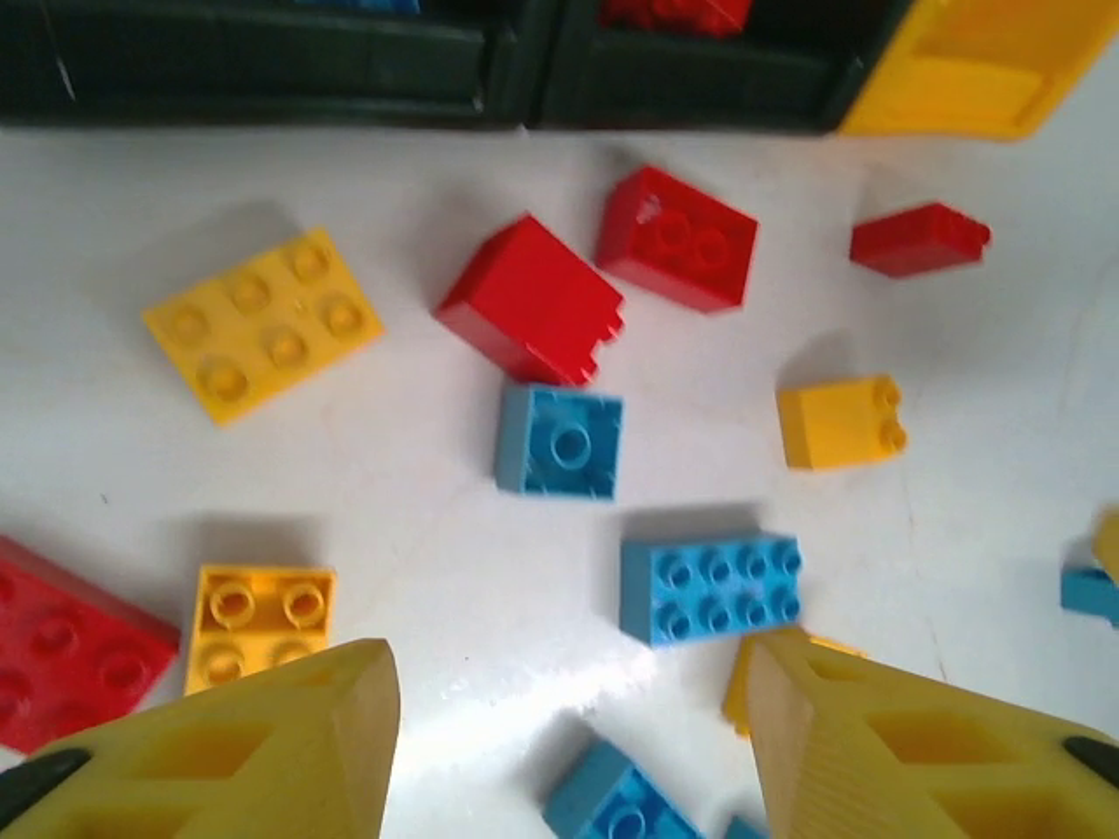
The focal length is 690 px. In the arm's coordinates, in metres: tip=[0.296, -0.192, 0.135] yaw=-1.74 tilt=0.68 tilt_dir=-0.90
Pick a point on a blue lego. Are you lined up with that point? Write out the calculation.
Blue lego: pixel (604, 799)
Where the gripper would land if it went straight down: (377, 555)
Error right in the picture: about 0.062 m
Error up in the picture: about -0.076 m
Picture right, in the arm's axes = (cos(yaw), sin(yaw)) = (cos(-1.74), sin(-1.74)) = (-0.168, -0.986)
Picture up, in the arm's axes = (-sin(yaw), cos(yaw)) = (0.986, -0.168)
Move = error right * picture right + error up * picture up = 0.062 * (-0.168, -0.986) + (-0.076) * (0.986, -0.168) = (-0.085, -0.048) m
New position = tip + move = (0.296, -0.192) + (-0.085, -0.048) = (0.211, -0.240) m
Length of the move = sqrt((-0.085)^2 + (-0.048)^2) = 0.098 m
Lined up (within 0.02 m)? 0.098 >= 0.02, so no
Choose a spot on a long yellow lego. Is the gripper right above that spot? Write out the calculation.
Long yellow lego: pixel (257, 327)
Where the gripper would land if it went straight down: (377, 555)
Error right in the picture: about -0.034 m
Error up in the picture: about 0.061 m
Picture right, in the arm's axes = (cos(yaw), sin(yaw)) = (cos(-1.74), sin(-1.74)) = (-0.168, -0.986)
Picture up, in the arm's axes = (-sin(yaw), cos(yaw)) = (0.986, -0.168)
Move = error right * picture right + error up * picture up = -0.034 * (-0.168, -0.986) + 0.061 * (0.986, -0.168) = (0.066, 0.023) m
New position = tip + move = (0.296, -0.192) + (0.066, 0.023) = (0.362, -0.169) m
Length of the move = sqrt(0.066^2 + 0.023^2) = 0.070 m
Lined up (within 0.02 m)? 0.070 >= 0.02, so no
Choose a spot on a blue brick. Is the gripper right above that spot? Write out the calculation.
Blue brick: pixel (693, 589)
Where the gripper would land if it went straight down: (377, 555)
Error right in the picture: about 0.098 m
Error up in the picture: about -0.017 m
Picture right, in the arm's axes = (cos(yaw), sin(yaw)) = (cos(-1.74), sin(-1.74)) = (-0.168, -0.986)
Picture up, in the arm's axes = (-sin(yaw), cos(yaw)) = (0.986, -0.168)
Move = error right * picture right + error up * picture up = 0.098 * (-0.168, -0.986) + (-0.017) * (0.986, -0.168) = (-0.033, -0.094) m
New position = tip + move = (0.296, -0.192) + (-0.033, -0.094) = (0.263, -0.286) m
Length of the move = sqrt((-0.033)^2 + (-0.094)^2) = 0.100 m
Lined up (within 0.02 m)? 0.100 >= 0.02, so no
